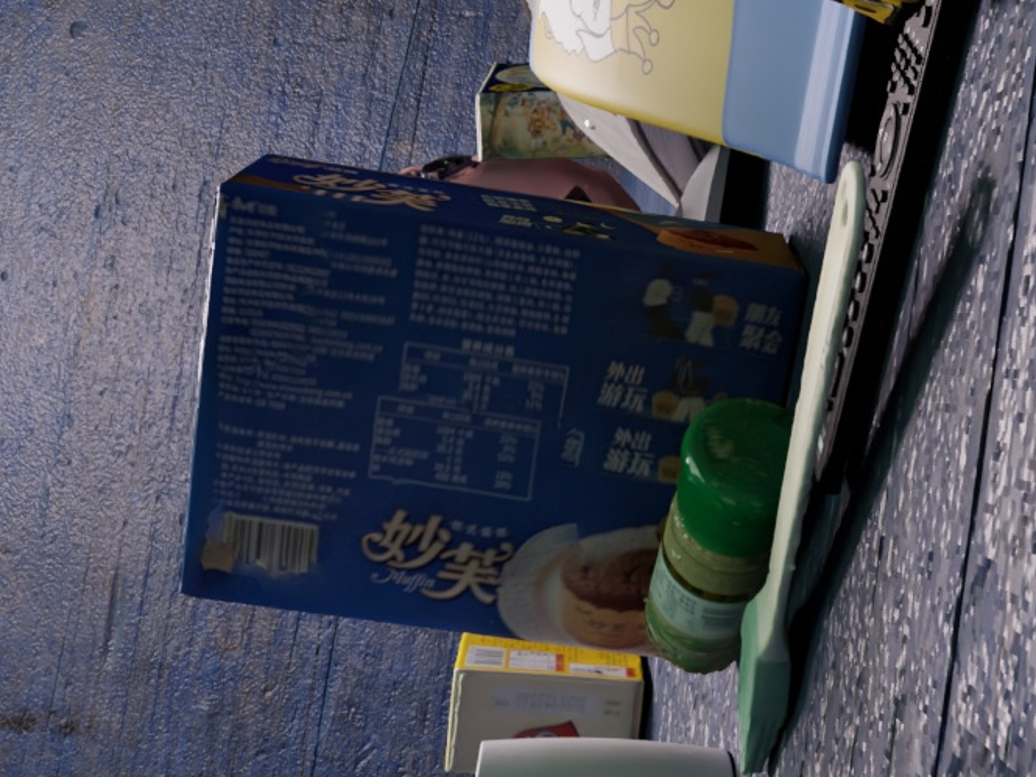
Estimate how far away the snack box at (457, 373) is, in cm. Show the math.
Endpoints: (208, 306), (788, 393)
Actual size ≈ 21.9 cm
Apparent size = √((788 − 208)² + (393 − 306)²) = 586 px
Focal length ≈ 1430 px
Distance = focal length × actual size ÷ apparent size = 1430 × 21.9 ÷ 586 = 53.4 cm
